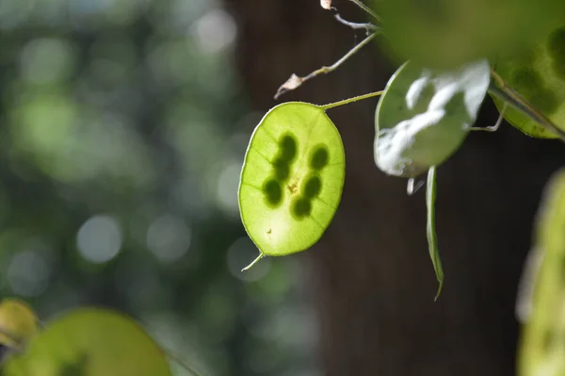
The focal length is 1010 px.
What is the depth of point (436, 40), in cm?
18.4
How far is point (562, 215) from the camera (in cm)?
28.8
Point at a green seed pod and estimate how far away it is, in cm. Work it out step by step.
Position in the image: (291, 179)
Edge pixels: (276, 254), (306, 104)
Apparent size = √((306 − 276)² + (254 − 104)²) = 153 px
Actual size ≈ 4.0 cm
Depth = focal length × actual size / apparent size = 1010 × 4.0 / 153 = 26.4 cm
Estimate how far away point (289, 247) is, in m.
0.266
